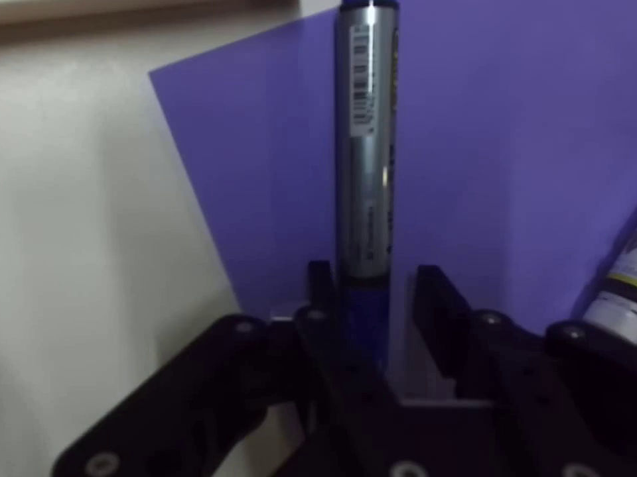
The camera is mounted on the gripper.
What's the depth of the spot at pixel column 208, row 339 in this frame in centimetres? 11.3 centimeters
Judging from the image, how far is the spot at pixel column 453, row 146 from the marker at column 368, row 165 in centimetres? 4.0 centimeters
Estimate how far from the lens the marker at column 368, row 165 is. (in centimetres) 16.2 centimeters
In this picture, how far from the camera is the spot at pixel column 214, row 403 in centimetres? 9.8 centimeters
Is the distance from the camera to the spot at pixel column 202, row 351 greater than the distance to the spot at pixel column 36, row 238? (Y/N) N
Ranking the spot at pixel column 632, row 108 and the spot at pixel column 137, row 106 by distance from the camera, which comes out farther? the spot at pixel column 632, row 108
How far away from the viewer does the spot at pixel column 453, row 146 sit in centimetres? 18.2 centimeters
